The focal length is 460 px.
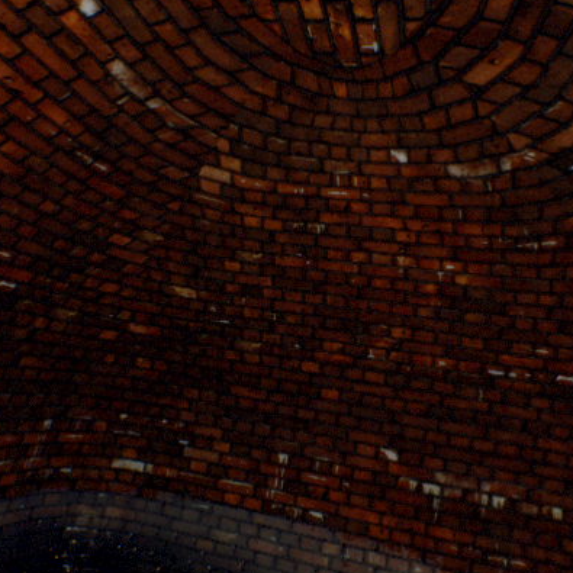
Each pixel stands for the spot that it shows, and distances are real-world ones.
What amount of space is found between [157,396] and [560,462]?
3.08 m

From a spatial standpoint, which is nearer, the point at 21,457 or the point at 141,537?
the point at 21,457

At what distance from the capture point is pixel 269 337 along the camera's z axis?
359 cm

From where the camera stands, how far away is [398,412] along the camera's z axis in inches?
132

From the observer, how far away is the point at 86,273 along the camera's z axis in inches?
130

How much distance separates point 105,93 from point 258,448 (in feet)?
8.73

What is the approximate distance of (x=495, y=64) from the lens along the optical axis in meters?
1.83

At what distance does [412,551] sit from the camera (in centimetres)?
323

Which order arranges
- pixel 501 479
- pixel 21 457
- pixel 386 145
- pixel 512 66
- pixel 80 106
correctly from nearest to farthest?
pixel 512 66, pixel 80 106, pixel 386 145, pixel 501 479, pixel 21 457

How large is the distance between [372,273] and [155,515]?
261 cm

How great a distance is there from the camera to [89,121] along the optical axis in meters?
2.40

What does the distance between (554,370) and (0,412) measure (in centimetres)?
370

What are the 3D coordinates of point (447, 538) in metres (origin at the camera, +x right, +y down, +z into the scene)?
(1.15, 1.79, 3.18)

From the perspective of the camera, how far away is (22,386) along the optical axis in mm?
3371

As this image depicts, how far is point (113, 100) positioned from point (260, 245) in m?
1.31

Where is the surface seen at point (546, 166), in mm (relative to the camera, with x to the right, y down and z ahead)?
(1274, -588, 2167)

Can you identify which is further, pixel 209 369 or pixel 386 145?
pixel 209 369

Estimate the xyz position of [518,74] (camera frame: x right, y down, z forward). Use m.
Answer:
(0.95, -0.86, 1.82)

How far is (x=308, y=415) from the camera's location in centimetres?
357

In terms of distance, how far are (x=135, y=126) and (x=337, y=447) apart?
2.55 m

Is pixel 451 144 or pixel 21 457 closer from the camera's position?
pixel 451 144

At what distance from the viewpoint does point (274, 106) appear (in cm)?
242

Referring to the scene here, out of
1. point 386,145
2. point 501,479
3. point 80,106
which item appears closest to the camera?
point 80,106
